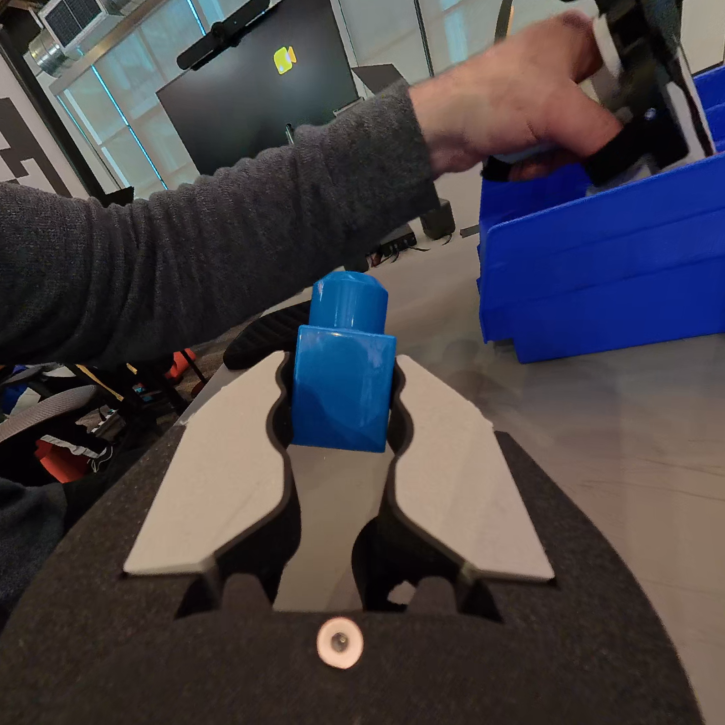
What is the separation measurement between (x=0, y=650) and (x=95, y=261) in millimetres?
321

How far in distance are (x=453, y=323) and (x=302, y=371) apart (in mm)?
264

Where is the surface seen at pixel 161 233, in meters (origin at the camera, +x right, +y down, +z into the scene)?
(-0.166, -0.104, 0.298)

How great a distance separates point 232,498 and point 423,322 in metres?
0.329

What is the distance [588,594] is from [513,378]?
213 mm

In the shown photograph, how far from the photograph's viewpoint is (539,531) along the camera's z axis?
69 mm

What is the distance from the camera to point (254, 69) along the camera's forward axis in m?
3.153

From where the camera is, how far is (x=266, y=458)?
0.080 m

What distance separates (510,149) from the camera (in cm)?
27.1

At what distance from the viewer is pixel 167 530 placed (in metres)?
0.062

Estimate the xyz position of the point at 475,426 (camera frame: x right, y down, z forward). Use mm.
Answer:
(28, 17, 95)

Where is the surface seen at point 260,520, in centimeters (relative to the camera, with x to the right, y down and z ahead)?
(-1.9, 3.0, 6.6)

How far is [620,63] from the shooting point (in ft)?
0.753

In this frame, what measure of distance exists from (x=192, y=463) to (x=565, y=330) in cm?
23.5

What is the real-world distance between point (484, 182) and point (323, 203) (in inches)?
7.12

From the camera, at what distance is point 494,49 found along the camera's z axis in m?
0.261

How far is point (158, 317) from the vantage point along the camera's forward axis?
1.050 feet

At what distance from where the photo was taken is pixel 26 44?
158.06 inches
